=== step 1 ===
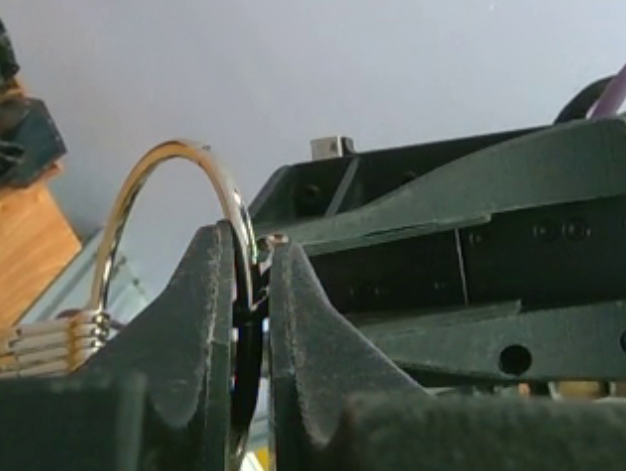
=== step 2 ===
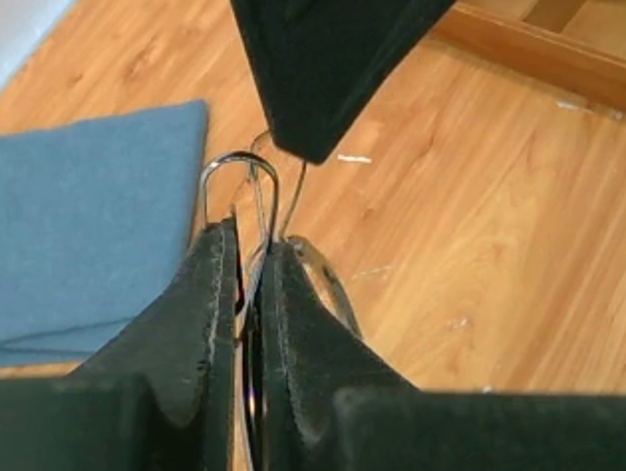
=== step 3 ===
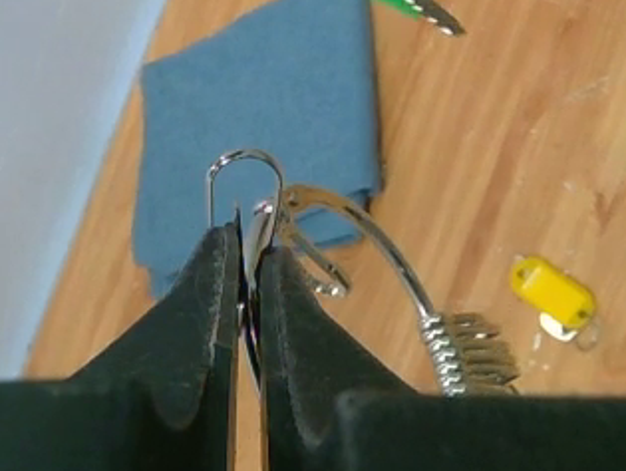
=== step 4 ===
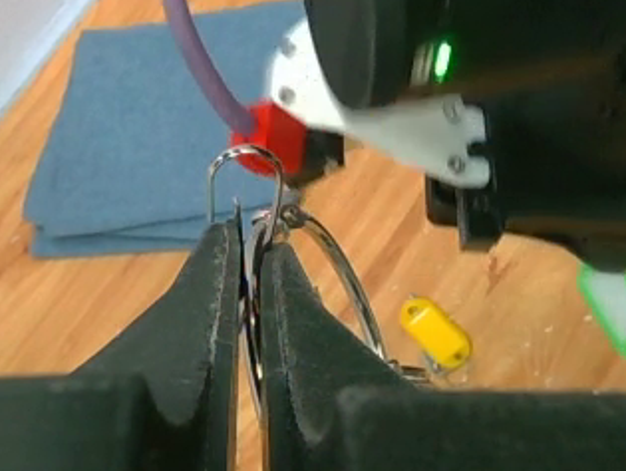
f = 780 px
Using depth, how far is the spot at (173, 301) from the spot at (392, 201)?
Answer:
0.412m
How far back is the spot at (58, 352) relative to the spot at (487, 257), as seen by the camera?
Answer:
0.111m
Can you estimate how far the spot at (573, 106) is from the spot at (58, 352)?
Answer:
0.462m
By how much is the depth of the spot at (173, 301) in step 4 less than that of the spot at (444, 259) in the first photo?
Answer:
0.124m
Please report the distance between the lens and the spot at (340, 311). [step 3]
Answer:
0.511m
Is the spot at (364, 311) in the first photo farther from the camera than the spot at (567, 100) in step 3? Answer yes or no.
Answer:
No
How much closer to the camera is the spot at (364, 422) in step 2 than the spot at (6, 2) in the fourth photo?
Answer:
0.683m
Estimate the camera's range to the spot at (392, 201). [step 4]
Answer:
0.511m
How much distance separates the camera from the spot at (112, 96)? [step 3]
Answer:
0.780m
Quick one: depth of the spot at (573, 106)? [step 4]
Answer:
0.220m
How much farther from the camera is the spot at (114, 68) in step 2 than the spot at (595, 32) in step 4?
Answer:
0.546m
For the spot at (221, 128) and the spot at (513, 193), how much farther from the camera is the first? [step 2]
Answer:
0.124m
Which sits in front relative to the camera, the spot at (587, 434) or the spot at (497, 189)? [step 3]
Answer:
The spot at (587, 434)
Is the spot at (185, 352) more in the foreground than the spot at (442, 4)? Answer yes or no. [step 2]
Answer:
Yes
